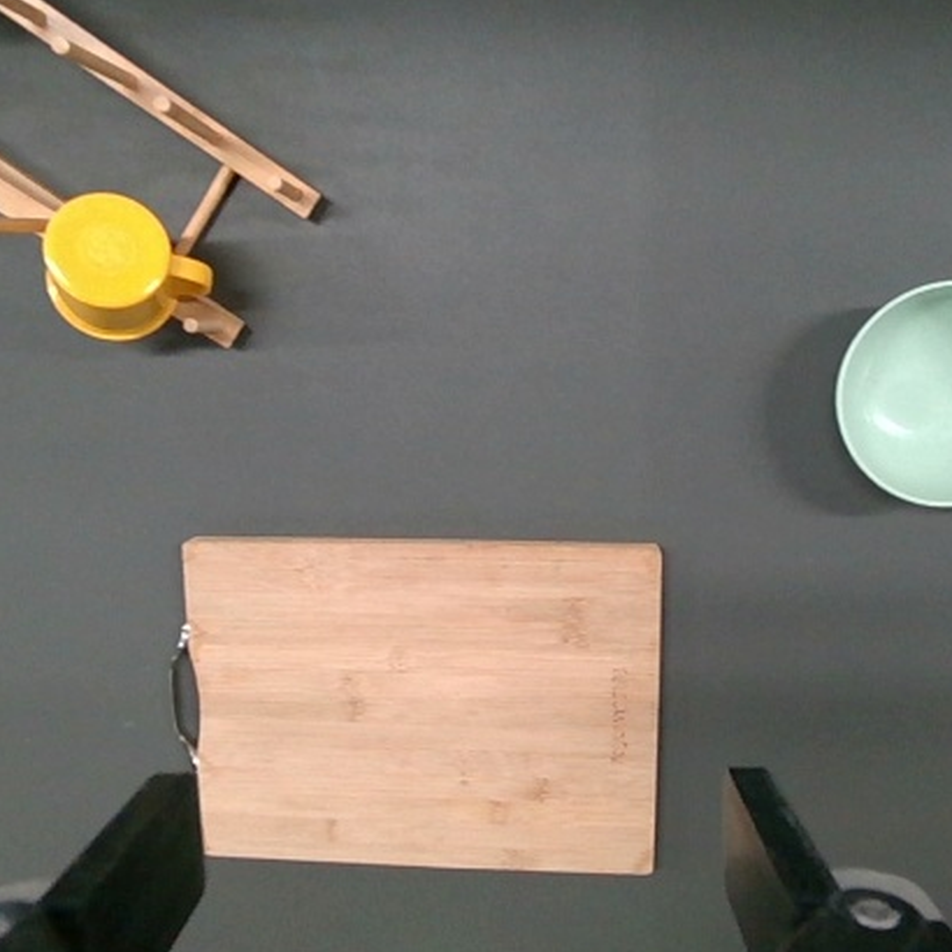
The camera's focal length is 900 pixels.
(1) In the picture, is moving to the mint-green bowl at (950, 386) from the centre a move towards or away from the left edge?
Solution: Away from.
(2) To centre the mint-green bowl at (950, 386) in a zoomed-in view, which direction should the view window pan, right or left?
Solution: Right.
